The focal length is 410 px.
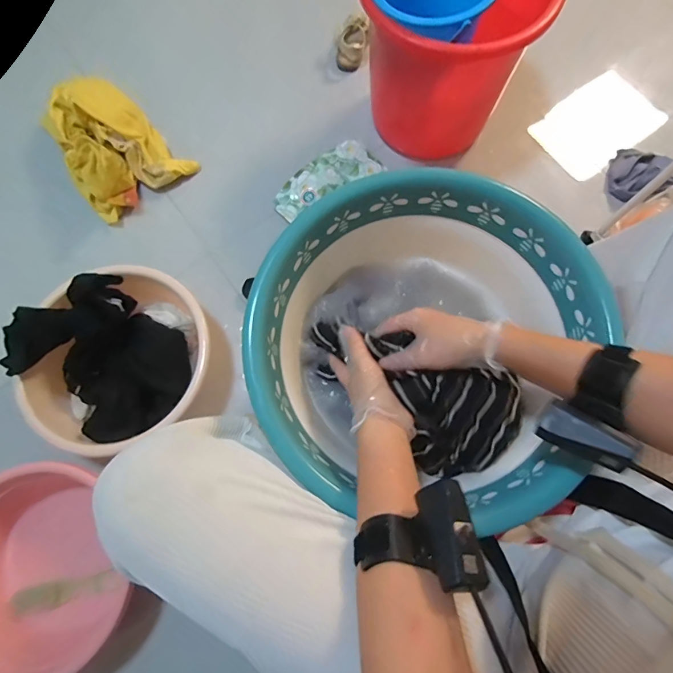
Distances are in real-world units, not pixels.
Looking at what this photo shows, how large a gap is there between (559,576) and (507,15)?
970 millimetres

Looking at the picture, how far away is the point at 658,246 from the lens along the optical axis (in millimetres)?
466

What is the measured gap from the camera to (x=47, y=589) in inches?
27.66

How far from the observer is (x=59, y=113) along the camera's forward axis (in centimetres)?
88.0

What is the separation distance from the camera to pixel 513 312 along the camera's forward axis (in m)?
0.529

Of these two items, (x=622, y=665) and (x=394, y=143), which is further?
(x=394, y=143)

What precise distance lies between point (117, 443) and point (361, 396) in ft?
1.533

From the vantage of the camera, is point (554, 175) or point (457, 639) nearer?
point (457, 639)

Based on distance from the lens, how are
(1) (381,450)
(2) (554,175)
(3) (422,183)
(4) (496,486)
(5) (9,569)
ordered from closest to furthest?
(1) (381,450) < (4) (496,486) < (3) (422,183) < (5) (9,569) < (2) (554,175)

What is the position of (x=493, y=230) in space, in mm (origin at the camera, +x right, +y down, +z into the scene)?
(183, -124, 482)

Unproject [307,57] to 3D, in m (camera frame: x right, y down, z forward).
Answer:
(-0.112, -1.083, 1.605)

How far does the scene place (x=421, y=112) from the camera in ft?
2.632

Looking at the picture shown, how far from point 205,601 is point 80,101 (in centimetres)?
95.4

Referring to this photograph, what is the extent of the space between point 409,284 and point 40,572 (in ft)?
2.567

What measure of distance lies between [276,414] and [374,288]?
23.7cm

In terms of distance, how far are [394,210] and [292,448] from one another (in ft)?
0.960

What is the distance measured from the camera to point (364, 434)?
38.1cm

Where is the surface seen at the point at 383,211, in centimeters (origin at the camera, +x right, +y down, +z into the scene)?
(5.5, -14.6, 48.4)

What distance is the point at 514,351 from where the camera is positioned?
0.372 m

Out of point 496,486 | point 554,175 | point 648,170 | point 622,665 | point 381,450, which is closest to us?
point 622,665

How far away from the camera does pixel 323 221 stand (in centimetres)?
45.6

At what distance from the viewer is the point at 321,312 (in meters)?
0.512
